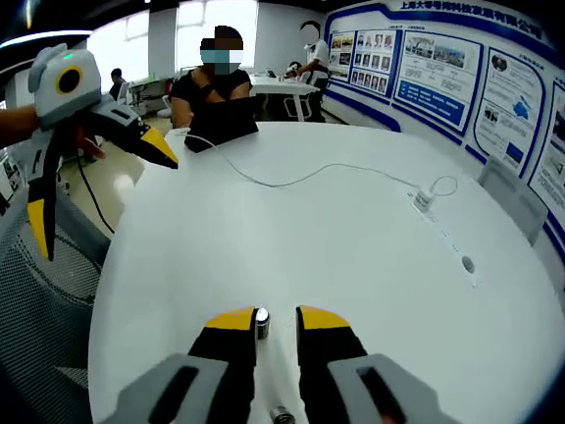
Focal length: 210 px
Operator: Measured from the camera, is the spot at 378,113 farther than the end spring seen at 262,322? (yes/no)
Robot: yes
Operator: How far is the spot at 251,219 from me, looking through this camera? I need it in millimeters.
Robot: 312
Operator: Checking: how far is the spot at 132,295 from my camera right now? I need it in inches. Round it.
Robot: 7
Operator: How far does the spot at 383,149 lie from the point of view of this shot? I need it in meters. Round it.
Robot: 0.61
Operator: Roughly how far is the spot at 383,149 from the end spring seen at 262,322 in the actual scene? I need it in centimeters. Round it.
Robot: 66
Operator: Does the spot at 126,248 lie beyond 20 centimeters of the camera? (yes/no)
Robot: yes
